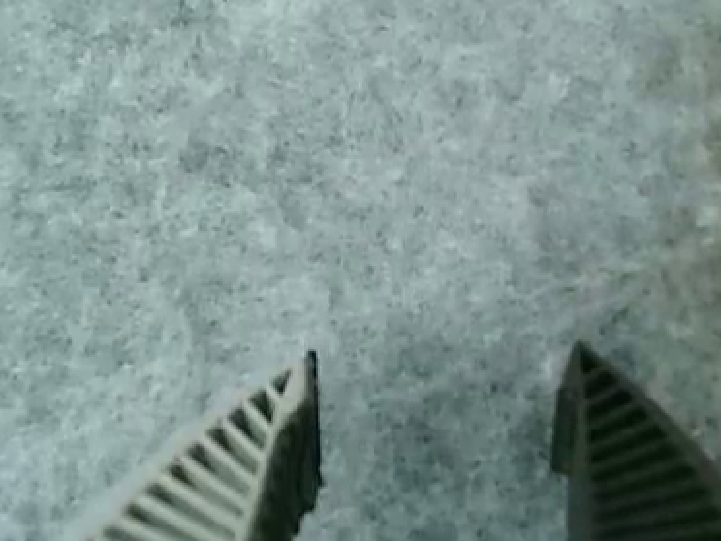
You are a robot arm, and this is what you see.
Do you think the spot at pixel (712,212) or the spot at pixel (605,538) is closer to the camera?
=> spot at pixel (605,538)
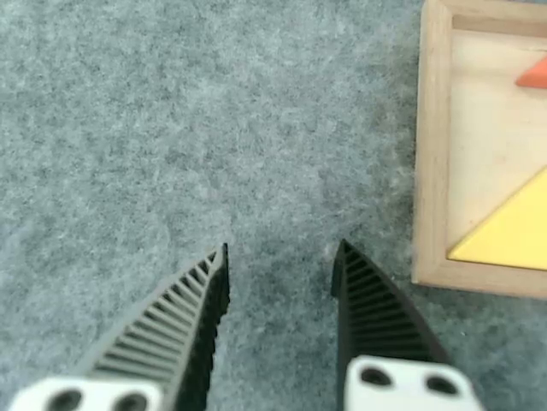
Do you think the spot at pixel (148,328) or the spot at pixel (175,150) is closer to the camera?
=> spot at pixel (148,328)
